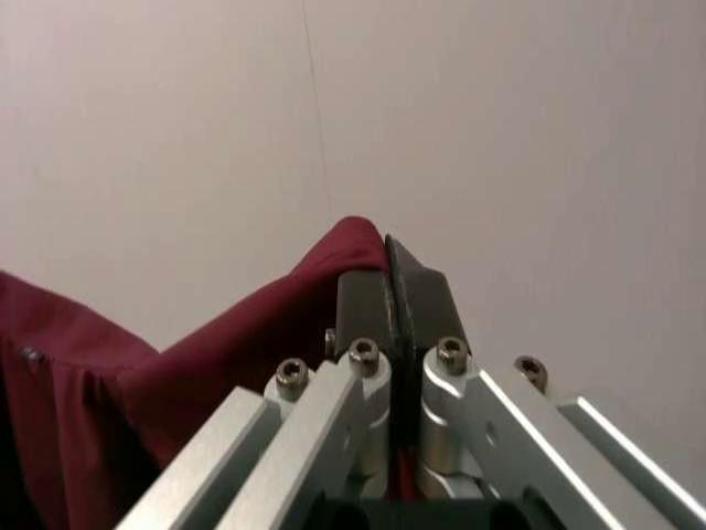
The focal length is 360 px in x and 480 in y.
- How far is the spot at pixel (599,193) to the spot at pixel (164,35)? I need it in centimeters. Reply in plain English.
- distance from the spot at pixel (599,193) to the spot at pixel (164,35) is roughly 90.0 centimeters
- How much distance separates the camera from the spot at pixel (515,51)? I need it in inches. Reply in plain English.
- Along the camera's viewing axis, the spot at pixel (515,51) is 19.7 inches out.
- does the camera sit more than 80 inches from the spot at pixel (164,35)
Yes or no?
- no
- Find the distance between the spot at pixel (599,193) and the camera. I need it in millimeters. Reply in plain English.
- The spot at pixel (599,193) sits 487 millimeters from the camera.
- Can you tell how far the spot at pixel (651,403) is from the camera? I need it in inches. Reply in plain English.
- From the lens, the spot at pixel (651,403) is about 19.7 inches away.
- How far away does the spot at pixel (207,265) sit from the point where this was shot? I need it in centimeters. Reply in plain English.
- The distance between the lens and the spot at pixel (207,265) is 90.6 centimeters.
